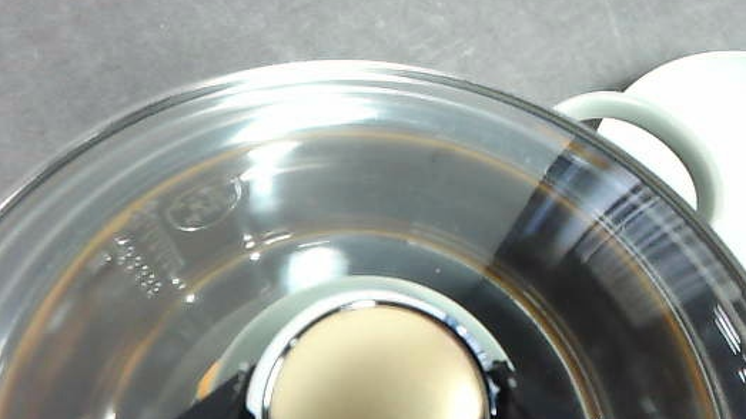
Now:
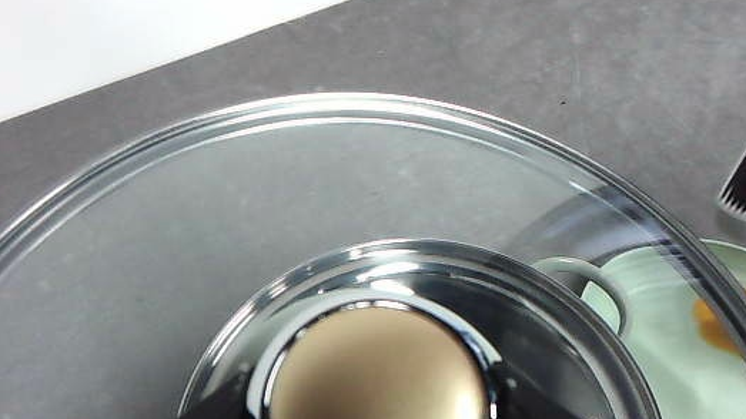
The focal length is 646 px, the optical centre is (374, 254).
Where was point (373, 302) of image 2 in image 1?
moved
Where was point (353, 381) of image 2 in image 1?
moved
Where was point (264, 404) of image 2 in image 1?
moved
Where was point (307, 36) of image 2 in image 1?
out of view
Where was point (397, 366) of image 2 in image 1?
moved
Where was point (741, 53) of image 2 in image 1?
out of view
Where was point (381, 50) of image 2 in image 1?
out of view
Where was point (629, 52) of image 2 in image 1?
out of view
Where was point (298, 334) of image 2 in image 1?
moved
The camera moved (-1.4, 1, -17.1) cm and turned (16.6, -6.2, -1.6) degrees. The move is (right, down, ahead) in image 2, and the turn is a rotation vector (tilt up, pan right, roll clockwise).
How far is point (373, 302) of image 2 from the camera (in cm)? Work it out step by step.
In image 1: it moved, so can't triangulate
Depth: about 11.6 cm
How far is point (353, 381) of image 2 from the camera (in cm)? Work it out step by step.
In image 1: it moved, so can't triangulate
Depth: about 11.0 cm
